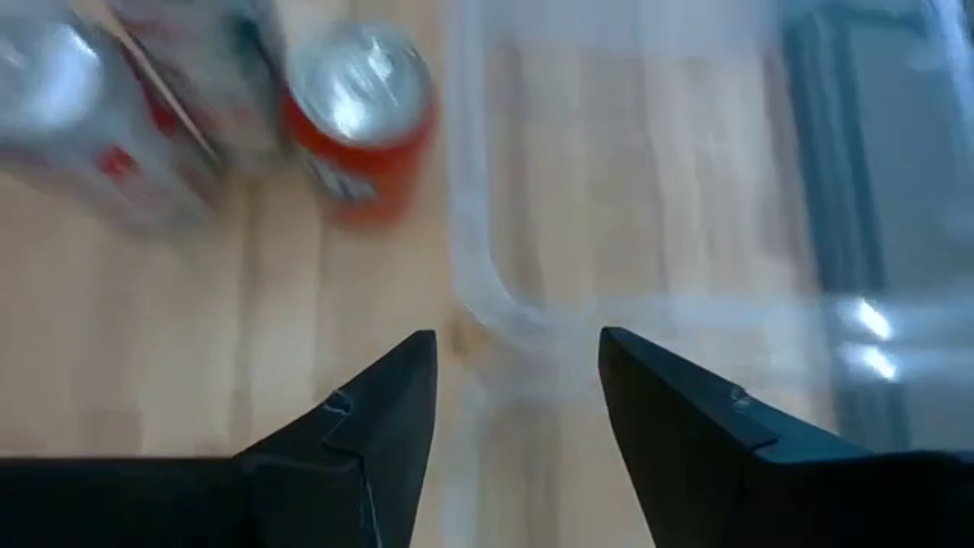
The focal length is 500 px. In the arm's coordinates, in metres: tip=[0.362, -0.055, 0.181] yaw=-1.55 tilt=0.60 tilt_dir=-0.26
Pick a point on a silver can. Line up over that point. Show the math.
Silver can: pixel (207, 40)
Spot straight below the gripper: (439, 372)
Gap right in the picture ≈ -0.098 m
Gap up in the picture ≈ 0.111 m
Picture right, in the arm's axes = (cos(yaw), sin(yaw)) = (cos(-1.55), sin(-1.55)) = (0.021, -1.000)
Picture up, in the arm's axes = (-sin(yaw), cos(yaw)) = (1.000, 0.021)
Move = gap right · picture right + gap up · picture up = -0.098 · (0.021, -1.000) + 0.111 · (1.000, 0.021) = (0.109, 0.100) m
Target = tip + move = (0.362, -0.055) + (0.109, 0.100) = (0.471, 0.045) m
Length of the move = √(0.109² + 0.100²) = 0.148 m
Lined up already (within 0.02 m)? 0.148 ≥ 0.02, so no
